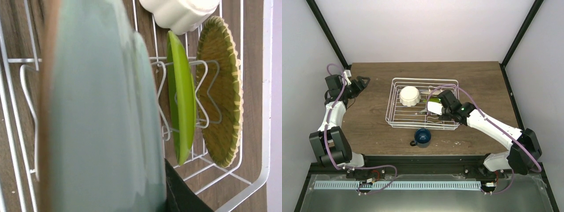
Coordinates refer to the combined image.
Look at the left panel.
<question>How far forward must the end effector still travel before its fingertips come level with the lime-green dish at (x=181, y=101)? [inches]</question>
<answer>2.2 inches</answer>
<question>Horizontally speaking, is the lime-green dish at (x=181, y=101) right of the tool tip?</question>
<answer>yes</answer>
